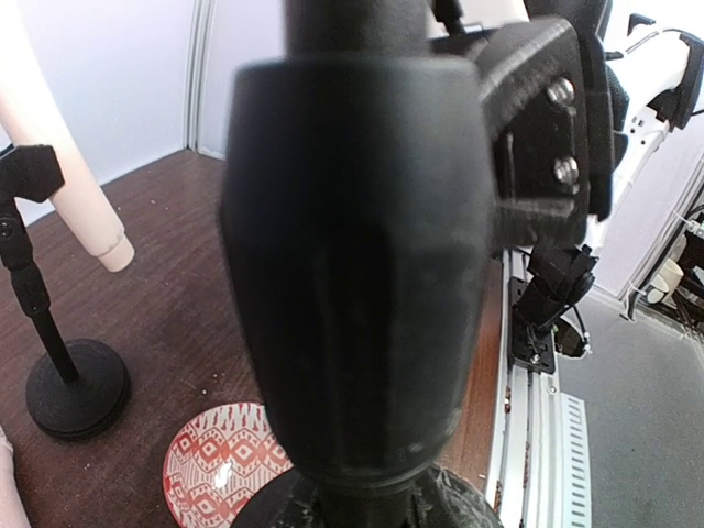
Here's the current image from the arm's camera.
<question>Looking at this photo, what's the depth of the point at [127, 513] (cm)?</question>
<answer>20.4</answer>
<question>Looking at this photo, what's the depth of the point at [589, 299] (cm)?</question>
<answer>60.4</answer>
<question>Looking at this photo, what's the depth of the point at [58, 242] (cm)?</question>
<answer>40.8</answer>
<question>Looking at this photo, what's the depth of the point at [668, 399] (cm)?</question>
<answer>42.6</answer>
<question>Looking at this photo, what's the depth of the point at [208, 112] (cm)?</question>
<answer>74.4</answer>
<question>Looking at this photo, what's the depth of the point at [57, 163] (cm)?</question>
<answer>15.0</answer>
